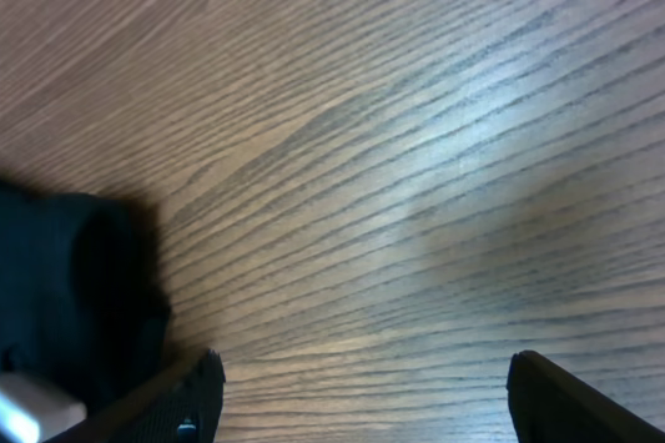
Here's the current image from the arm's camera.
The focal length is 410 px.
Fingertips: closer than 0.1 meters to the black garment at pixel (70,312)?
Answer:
no
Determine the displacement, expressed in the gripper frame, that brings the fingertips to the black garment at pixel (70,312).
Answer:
0.169 meters left; 0.071 meters down; 0.114 meters forward
